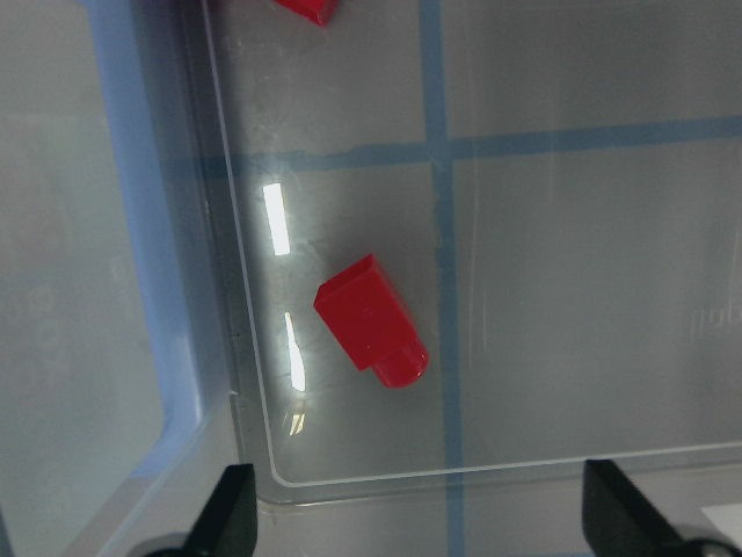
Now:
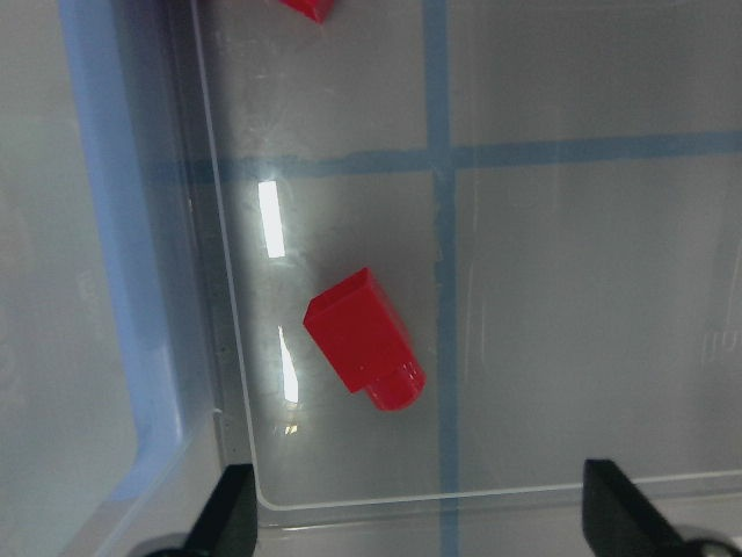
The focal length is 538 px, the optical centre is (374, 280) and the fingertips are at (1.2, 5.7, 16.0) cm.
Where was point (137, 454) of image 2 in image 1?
[164, 426]
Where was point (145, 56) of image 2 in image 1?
[163, 60]
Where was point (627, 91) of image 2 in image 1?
[618, 82]
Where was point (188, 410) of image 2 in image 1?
[207, 390]
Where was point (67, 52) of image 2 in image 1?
[95, 58]
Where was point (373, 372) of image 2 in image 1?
[379, 350]
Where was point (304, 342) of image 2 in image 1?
[314, 326]
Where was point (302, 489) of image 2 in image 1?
[313, 466]
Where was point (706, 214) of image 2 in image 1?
[697, 197]
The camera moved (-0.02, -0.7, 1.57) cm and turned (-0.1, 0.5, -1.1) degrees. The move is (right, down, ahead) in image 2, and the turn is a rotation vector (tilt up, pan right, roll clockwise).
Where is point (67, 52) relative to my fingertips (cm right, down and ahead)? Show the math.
Same point in image 1: (95, 58)
Lens distortion: small
Corrected for the turn = (95, 58) rotated by (0.1, -0.5, 1.1) degrees = (93, 50)
Disparity in x = 93 - 67 = 26 px
Pixels from centre = 93 - 374 = -281 px
Depth = (focal length * move right - pixels from centre * move ahead) / disparity = (538 * (-0.02) - (-281) * 1.57) / 26 = (-10.76 - (-441.17)) / 26 = 430.41 / 26 = 16.6 cm
Right of the camera = (x - centre x) * depth / focal length = (67 - 374) * 16.6 / 538 = -9.5 cm
Down from the camera = (y - centre y) * depth / focal length = (52 - 280) * 16.6 / 538 = -7.0 cm
From the fingertips = (right, down, depth) - fingertips = (-9.5, -7.0, 16.6) - (1.2, 5.7, 16.0) = (-10.7, -12.7, 0.6) cm
Between the fingers? no
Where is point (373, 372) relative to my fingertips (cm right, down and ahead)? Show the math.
Same point in image 1: (379, 350)
Lens distortion: small
Corrected for the turn = (379, 350) rotated by (0.1, -0.5, 1.1) degrees = (373, 349)
Disparity in y = 349 - 372 = -23 px
Pixels from centre = 349 - 280 = 69 px
Depth = (focal length * move down - pixels from centre * move ahead) / disparity = (538 * (-0.7) - 69 * 1.57) / (-23) = (-376.6 - 108.33) / (-23) = -484.93 / (-23) = 21.1 cm
Right of the camera = (x - centre x) * depth / focal length = (373 - 374) * 21.1 / 538 = 0.0 cm
Down from the camera = (y - centre y) * depth / focal length = (372 - 280) * 21.1 / 538 = 3.6 cm
From the fingertips = (right, down, depth) - fingertips = (0.0, 3.6, 21.1) - (1.2, 5.7, 16.0) = (-1.2, -2.1, 5.1) cm
Between the fingers? no
